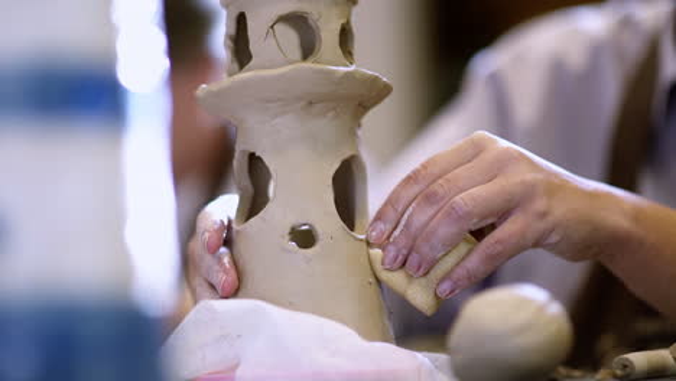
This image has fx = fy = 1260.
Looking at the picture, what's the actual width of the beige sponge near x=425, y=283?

I'd say 6.2 cm.

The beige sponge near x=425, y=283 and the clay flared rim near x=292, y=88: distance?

approx 17.4 cm

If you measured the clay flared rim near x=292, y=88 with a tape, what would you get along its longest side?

Around 13.8 cm long.

